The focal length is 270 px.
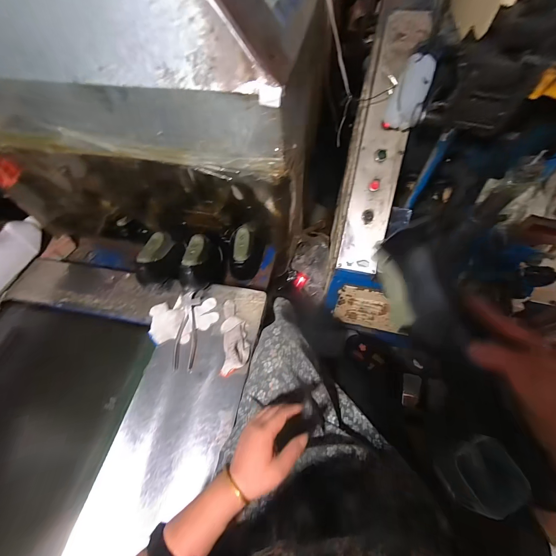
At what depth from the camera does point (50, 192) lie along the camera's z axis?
0.731 meters

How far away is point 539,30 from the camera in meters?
0.460

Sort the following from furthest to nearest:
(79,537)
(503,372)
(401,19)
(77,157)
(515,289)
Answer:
1. (401,19)
2. (77,157)
3. (515,289)
4. (79,537)
5. (503,372)

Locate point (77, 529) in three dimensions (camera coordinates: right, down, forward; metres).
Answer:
(-0.333, 0.418, 0.445)

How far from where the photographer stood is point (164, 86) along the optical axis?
0.410 metres

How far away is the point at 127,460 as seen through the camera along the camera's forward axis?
0.498m

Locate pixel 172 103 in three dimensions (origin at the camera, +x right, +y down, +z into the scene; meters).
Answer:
(-0.170, -0.283, 0.434)

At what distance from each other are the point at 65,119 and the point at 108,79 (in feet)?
0.529

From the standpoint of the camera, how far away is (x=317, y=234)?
1.258 m

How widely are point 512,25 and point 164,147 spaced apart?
67.5 centimetres

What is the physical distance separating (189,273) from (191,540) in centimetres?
46.9

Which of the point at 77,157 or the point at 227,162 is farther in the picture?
the point at 77,157

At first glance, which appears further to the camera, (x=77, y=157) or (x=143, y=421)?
(x=77, y=157)

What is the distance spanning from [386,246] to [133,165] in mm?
518

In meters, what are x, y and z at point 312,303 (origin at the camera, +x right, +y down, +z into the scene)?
(0.144, 0.105, 1.104)

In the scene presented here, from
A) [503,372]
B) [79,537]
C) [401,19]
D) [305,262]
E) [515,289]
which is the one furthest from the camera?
[305,262]

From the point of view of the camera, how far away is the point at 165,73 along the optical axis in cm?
40.1

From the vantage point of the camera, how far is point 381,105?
2.576 ft

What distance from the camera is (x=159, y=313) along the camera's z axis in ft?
2.153

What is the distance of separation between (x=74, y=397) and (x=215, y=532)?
0.575m

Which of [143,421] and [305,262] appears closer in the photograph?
[143,421]

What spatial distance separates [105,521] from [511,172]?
3.389 feet

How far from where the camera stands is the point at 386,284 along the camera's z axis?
1.347 ft
